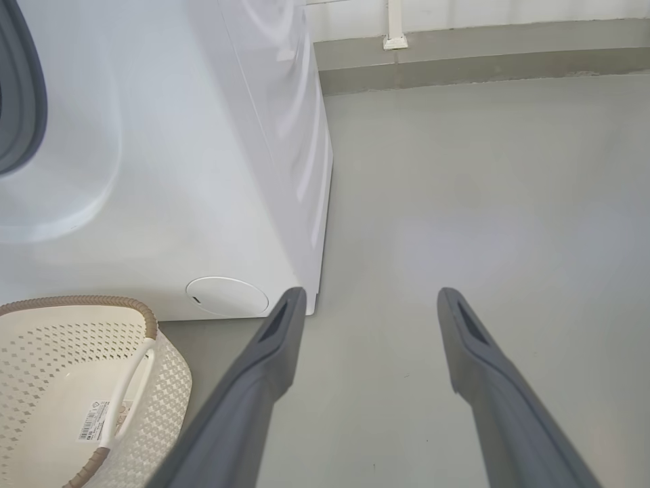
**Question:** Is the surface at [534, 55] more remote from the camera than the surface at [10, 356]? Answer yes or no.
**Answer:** yes

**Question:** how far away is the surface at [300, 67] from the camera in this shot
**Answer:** approximately 0.461 m

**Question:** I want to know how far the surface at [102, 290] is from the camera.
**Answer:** approximately 0.466 m

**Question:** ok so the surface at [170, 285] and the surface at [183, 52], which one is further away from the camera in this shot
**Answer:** the surface at [170, 285]

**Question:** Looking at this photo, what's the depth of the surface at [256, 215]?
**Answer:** approximately 0.332 m

